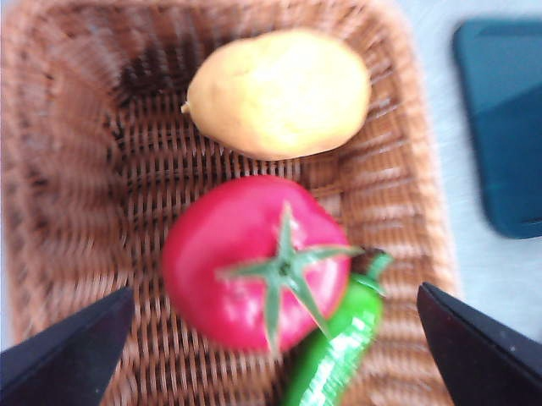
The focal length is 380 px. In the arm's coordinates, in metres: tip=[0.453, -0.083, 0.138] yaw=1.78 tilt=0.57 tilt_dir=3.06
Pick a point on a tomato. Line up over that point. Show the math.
Tomato: pixel (250, 263)
Spot straight below the gripper: (267, 292)
Gap right in the picture ≈ -0.007 m
Gap up in the picture ≈ 0.011 m
Picture right, in the arm's axes = (cos(yaw), sin(yaw)) = (cos(1.78), sin(1.78)) = (-0.208, 0.978)
Picture up, in the arm's axes = (-sin(yaw), cos(yaw)) = (-0.978, -0.208)
Move = gap right · picture right + gap up · picture up = -0.007 · (-0.208, 0.978) + 0.011 · (-0.978, -0.208) = (-0.009, -0.009) m
Goal = tip + move = (0.453, -0.083) + (-0.009, -0.009) = (0.444, -0.092) m
Length of the move = √((-0.009)² + (-0.009)²) = 0.013 m
Lined up before moving (within 0.02 m)? 0.013 < 0.02, so yes
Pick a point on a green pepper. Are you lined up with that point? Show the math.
Green pepper: pixel (339, 342)
Spot straight below the gripper: (267, 292)
Gap right in the picture ≈ 0.043 m
Gap up in the picture ≈ -0.028 m
Picture right, in the arm's axes = (cos(yaw), sin(yaw)) = (cos(1.78), sin(1.78)) = (-0.208, 0.978)
Picture up, in the arm's axes = (-sin(yaw), cos(yaw)) = (-0.978, -0.208)
Move = gap right · picture right + gap up · picture up = 0.043 · (-0.208, 0.978) + (-0.028) · (-0.978, -0.208) = (0.018, 0.048) m
Goal = tip + move = (0.453, -0.083) + (0.018, 0.048) = (0.471, -0.035) m
Length of the move = √(0.018² + 0.048²) = 0.051 m
Lined up (within 0.02 m)? 0.051 ≥ 0.02, so no
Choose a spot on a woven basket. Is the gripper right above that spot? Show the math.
Woven basket: pixel (77, 169)
Spot straight below the gripper: (267, 292)
Gap right in the picture ≈ -0.085 m
Gap up in the picture ≈ 0.058 m
Picture right, in the arm's axes = (cos(yaw), sin(yaw)) = (cos(1.78), sin(1.78)) = (-0.208, 0.978)
Picture up, in the arm's axes = (-sin(yaw), cos(yaw)) = (-0.978, -0.208)
Move = gap right · picture right + gap up · picture up = -0.085 · (-0.208, 0.978) + 0.058 · (-0.978, -0.208) = (-0.039, -0.095) m
Goal = tip + move = (0.453, -0.083) + (-0.039, -0.095) = (0.414, -0.178) m
Length of the move = √((-0.039)² + (-0.095)²) = 0.103 m
Lined up (within 0.02 m)? 0.103 ≥ 0.02, so no
